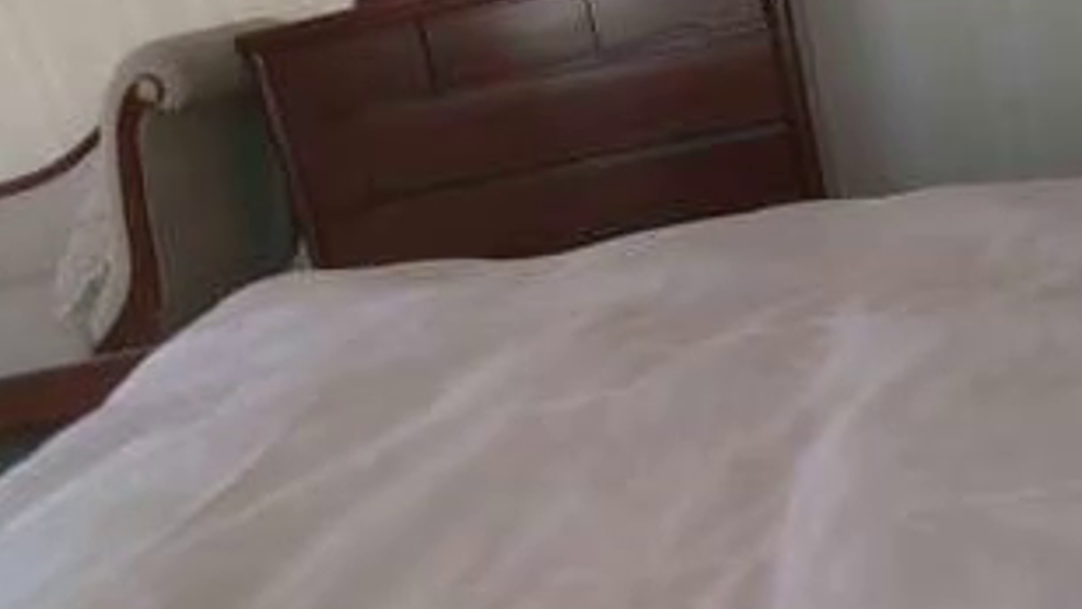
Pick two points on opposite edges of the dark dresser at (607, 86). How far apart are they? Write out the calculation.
Real span: about 110.9 cm
Endpoints: (285, 153), (797, 48)
Span in the image = sqrt((797 - 285)^2 + (153 - 48)^2) = 523 px
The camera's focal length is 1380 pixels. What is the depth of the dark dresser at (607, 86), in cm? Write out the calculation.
Depth = focal length * real span / span in the image = 1380 * 110.9 / 523 = 292.6 cm
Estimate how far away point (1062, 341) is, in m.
0.808
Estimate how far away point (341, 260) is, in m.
3.010
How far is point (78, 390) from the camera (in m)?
1.555
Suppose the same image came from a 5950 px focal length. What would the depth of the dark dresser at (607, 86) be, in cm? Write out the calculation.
Depth = focal length * real span / span in the image = 5950 * 110.9 / 523 = 1261.7 cm
